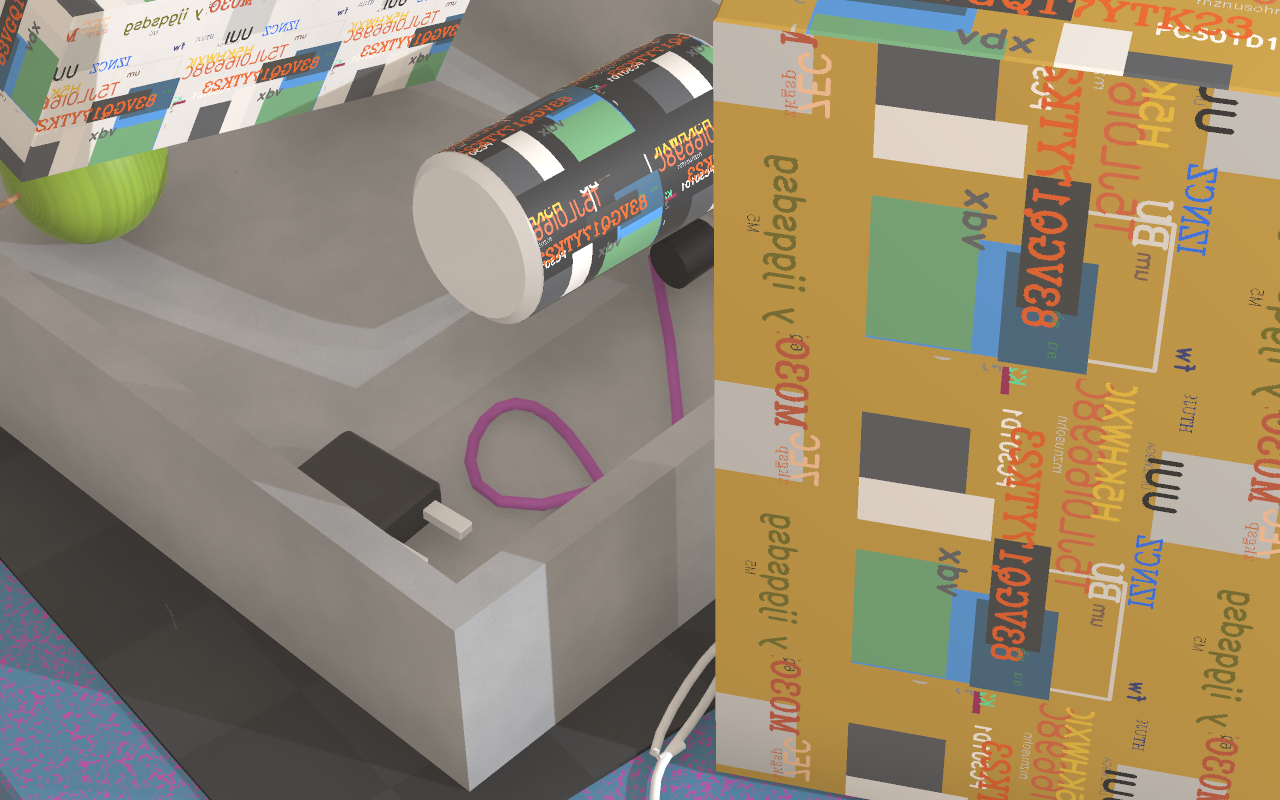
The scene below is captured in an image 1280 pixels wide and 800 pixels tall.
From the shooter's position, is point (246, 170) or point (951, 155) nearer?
point (951, 155)

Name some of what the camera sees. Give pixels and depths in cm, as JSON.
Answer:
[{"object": "cap", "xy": [684, 254], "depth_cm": 106.8}]

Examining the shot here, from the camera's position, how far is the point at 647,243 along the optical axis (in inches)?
41.23

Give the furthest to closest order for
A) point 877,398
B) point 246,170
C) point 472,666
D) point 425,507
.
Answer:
point 246,170 → point 425,507 → point 472,666 → point 877,398

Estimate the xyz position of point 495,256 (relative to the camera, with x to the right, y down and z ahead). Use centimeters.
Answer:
(-5.0, -5.0, 101.1)

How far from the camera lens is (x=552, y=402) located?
1.04 m

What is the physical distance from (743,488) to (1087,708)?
124mm

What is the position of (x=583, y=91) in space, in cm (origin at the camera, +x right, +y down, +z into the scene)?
(-2.0, -11.0, 103.8)

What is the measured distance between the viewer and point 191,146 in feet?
3.79

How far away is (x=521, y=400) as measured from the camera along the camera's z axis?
1036 millimetres

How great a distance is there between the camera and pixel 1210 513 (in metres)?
0.79

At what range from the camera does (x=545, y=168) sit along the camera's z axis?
100.5 cm

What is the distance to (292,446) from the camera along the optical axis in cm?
102.7

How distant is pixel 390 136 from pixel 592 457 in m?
0.20

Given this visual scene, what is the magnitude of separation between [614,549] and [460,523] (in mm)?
90

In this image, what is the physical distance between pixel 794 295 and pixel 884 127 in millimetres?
64

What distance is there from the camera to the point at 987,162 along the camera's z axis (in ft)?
2.39

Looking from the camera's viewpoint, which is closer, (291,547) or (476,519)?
(291,547)
